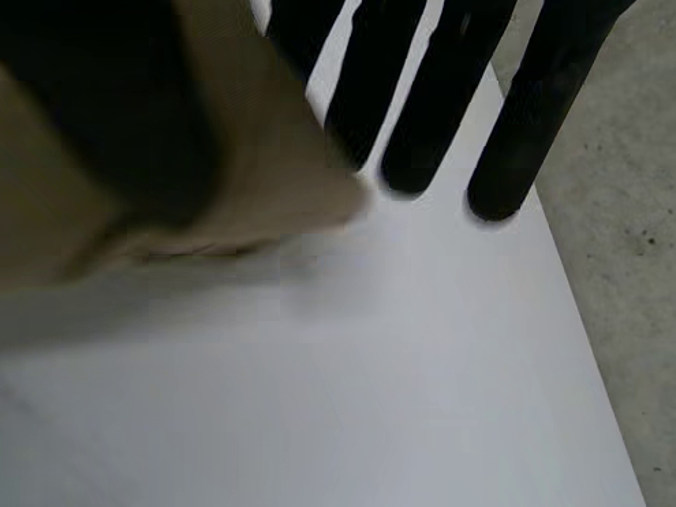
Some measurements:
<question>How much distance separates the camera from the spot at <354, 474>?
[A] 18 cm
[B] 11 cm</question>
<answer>[A] 18 cm</answer>
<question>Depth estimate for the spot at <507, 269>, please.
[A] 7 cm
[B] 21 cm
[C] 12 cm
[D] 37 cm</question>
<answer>[D] 37 cm</answer>
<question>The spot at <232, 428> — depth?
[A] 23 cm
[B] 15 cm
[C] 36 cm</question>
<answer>[B] 15 cm</answer>
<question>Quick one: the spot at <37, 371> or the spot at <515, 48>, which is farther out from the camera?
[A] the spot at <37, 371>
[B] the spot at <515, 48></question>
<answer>[B] the spot at <515, 48></answer>
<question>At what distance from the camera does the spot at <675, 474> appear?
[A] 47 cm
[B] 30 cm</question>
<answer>[A] 47 cm</answer>
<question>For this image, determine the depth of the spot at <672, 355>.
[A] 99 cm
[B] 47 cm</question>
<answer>[B] 47 cm</answer>
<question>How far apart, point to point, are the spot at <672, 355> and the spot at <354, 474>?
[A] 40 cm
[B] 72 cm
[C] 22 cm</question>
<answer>[A] 40 cm</answer>
